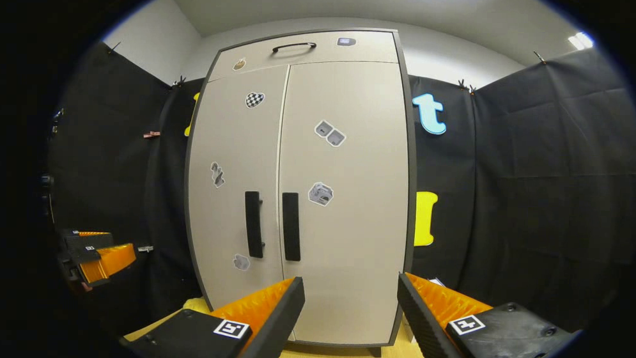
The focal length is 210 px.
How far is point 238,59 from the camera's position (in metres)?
0.444

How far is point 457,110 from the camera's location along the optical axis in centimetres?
105.3

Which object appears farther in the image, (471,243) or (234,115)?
(471,243)

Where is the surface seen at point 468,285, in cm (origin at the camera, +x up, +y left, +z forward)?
(-72.8, -87.9, 82.5)

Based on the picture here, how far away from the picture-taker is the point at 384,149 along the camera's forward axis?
14.39 inches

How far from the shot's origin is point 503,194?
0.744 m

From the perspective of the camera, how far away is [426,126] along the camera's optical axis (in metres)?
1.058

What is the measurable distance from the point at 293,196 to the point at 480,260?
115.7 centimetres

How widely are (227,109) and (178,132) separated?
0.855m

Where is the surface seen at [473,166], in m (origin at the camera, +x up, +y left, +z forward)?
(0.097, -0.927, 0.981)

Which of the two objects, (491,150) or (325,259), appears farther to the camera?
(491,150)

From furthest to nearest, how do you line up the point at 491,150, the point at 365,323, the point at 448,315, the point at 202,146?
the point at 491,150
the point at 202,146
the point at 365,323
the point at 448,315

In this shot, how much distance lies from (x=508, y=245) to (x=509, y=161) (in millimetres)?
501

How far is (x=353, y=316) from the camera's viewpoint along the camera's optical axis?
34.4 cm

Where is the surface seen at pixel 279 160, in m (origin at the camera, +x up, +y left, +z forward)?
(0.041, 0.074, 0.389)

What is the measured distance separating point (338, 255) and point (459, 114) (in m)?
1.289

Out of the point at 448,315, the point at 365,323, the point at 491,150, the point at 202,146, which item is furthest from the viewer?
the point at 491,150

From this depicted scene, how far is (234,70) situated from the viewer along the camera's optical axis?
17.24 inches

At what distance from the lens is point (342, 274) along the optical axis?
35.3 centimetres

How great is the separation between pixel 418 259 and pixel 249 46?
52.57 inches

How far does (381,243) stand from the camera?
13.75 inches

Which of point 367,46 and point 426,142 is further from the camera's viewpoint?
point 426,142

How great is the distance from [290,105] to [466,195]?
111.4 centimetres
